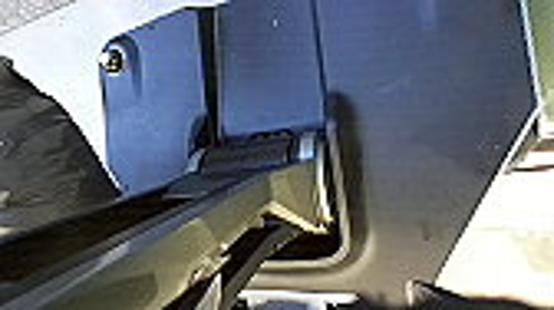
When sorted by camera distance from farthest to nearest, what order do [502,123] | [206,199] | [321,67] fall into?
1. [321,67]
2. [502,123]
3. [206,199]

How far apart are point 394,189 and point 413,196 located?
0.95 inches

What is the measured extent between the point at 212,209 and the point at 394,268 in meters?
0.29

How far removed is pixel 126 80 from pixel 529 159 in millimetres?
618

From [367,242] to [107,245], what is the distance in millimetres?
323

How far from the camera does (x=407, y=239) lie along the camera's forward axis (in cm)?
37.0

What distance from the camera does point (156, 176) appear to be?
21.36 inches

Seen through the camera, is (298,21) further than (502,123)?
Yes

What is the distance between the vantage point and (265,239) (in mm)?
261

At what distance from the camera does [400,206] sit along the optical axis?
1.220ft

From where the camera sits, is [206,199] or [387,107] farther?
[387,107]

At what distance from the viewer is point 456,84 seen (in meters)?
0.36

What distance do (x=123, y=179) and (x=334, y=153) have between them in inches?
16.34

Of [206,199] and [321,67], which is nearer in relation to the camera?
[206,199]

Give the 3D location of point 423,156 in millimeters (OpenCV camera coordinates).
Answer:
(181, 2, 366)

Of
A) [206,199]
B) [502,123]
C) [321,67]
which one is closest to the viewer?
[206,199]

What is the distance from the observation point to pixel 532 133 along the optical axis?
0.34 m

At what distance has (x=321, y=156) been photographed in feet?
1.12

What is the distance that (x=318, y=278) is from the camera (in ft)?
1.31

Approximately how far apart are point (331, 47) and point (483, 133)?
8.44 inches

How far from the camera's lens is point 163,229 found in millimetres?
145

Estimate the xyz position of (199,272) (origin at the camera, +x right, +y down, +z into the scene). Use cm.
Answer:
(-3.9, 6.0, 15.4)

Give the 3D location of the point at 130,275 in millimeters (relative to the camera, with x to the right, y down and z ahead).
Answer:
(-57, 47, 117)
